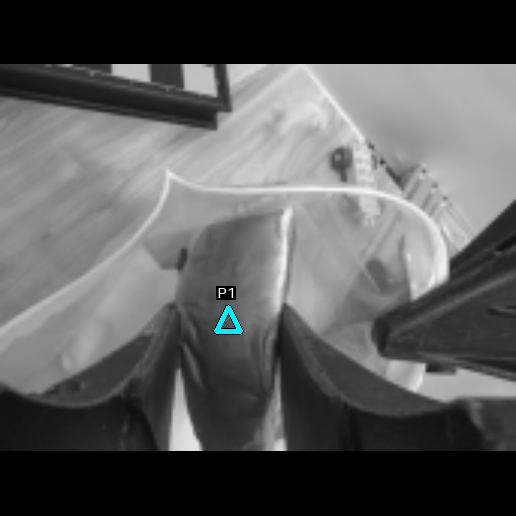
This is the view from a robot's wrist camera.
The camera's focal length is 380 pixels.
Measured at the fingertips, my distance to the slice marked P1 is 21 millimeters.
